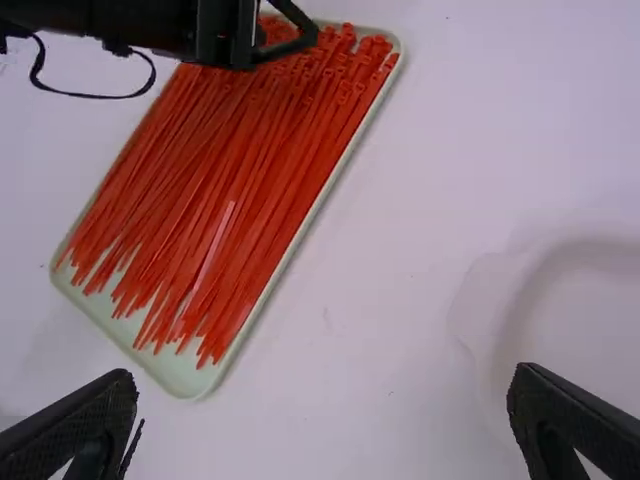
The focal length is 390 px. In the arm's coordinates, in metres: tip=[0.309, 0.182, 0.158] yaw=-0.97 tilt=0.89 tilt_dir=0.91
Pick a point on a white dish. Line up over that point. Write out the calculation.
White dish: at (561, 289)
Going straight down, the gripper lands at: (427, 397)
Gap right in the image ≈ 0.092 m
Gap up in the image ≈ 0.063 m
Image right, in the arm's axes = (cos(yaw), sin(yaw)) = (cos(-0.97), sin(-0.97)) = (0.565, -0.825)
Image up, in the arm's axes = (-sin(yaw), cos(yaw)) = (0.825, 0.565)
Move = gap right * image right + gap up * image up = 0.092 * (0.565, -0.825) + 0.063 * (0.825, 0.565) = (0.104, -0.040) m
Goal = tip + move = (0.309, 0.182) + (0.104, -0.040) = (0.413, 0.142) m
Distance to move = sqrt(0.104^2 + (-0.040)^2) = 0.111 m
Lined up before the move (within 0.02 m)? 0.111 >= 0.02, so no
